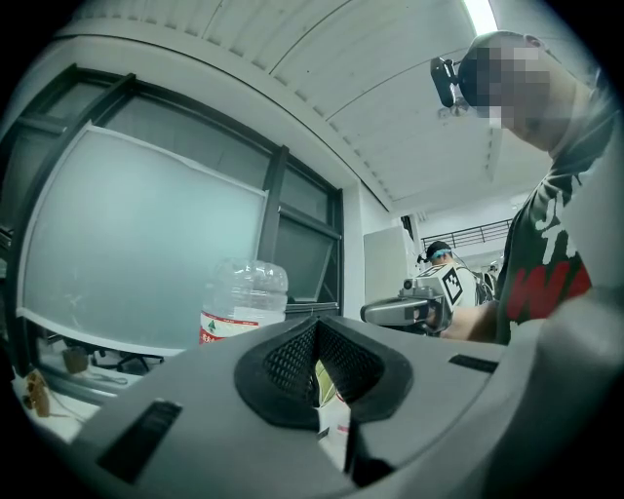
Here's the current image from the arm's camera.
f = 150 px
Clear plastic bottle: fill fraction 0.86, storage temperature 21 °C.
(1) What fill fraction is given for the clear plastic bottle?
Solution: 0.86
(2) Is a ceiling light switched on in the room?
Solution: Yes, a bright light is on at the top of the photo.
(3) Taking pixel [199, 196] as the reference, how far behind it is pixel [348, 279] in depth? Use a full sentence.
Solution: Measured from the camera, pixel [348, 279] sits behind pixel [199, 196] by 65.3 centimetres.
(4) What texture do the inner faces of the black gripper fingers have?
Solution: They have a mesh-like texture with many small openings.
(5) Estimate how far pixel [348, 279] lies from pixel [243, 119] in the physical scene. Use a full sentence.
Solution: Pixel [243, 119] and pixel [348, 279] sit about 180.8 centimetres from each other.
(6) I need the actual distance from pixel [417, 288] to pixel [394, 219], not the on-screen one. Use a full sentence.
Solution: Going straight from pixel [417, 288] to pixel [394, 219] covers 284.2 centimetres.
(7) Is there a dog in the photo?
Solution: No, there isn't.
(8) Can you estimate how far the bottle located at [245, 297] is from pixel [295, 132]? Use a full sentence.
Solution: The distance of pixel [295, 132] from the bottle located at [245, 297] is about 141.8 centimetres.
